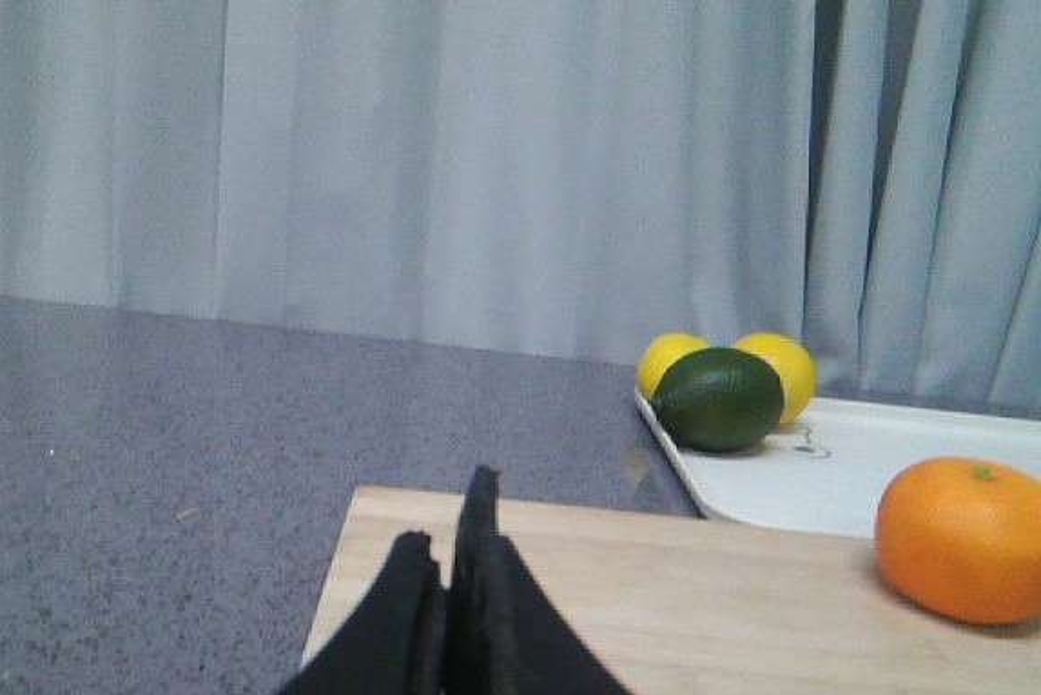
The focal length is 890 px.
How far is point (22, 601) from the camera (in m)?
0.335
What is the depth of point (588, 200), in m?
0.759
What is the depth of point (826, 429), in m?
0.662
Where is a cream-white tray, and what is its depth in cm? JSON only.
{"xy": [817, 476], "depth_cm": 55.6}
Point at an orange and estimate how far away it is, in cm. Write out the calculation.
Pixel: (958, 521)
Edge pixels: (958, 458), (958, 619)
Span in pixels = 619 - 458 = 161 px
Actual span ~ 6.8 cm
Depth = focal length * actual span / span in pixels = 890 * 6.8 / 161 = 37.6 cm
